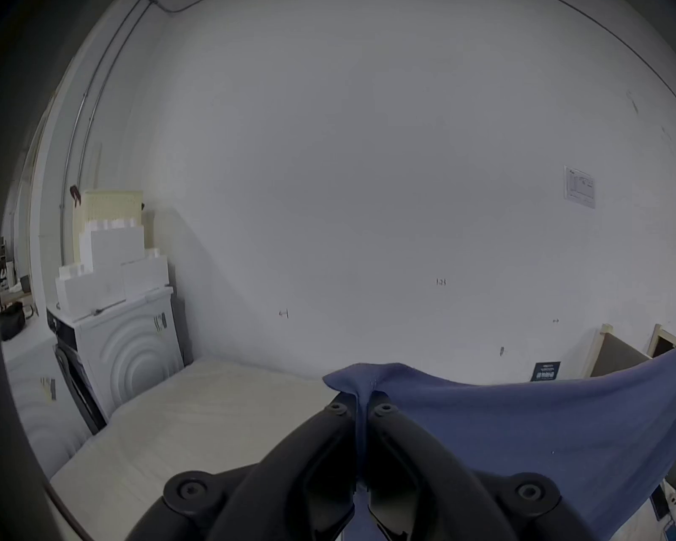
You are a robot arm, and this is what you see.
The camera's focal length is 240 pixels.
depth of point (234, 359)
(in mm) -> Point (234, 359) appears at a camera distance of 1127 millimetres.
Could you check which is nearer to the camera, point (211, 161) or point (561, 190)? -> Looking at point (211, 161) and point (561, 190), the camera sits closer to point (561, 190).
What is the true 3D distance from point (234, 359) to point (522, 241) (mm)? -> The actual distance between point (234, 359) and point (522, 241) is close to 1452 millimetres.
Is point (171, 319) out past 1900 millimetres from the camera? -> no
Say the depth of point (242, 460). (in mm) -> Point (242, 460) has a depth from the camera of 499 millimetres.
Can you tell how far point (521, 357) is from the camera (mm)? -> Judging by eye, point (521, 357) is 819 millimetres from the camera.
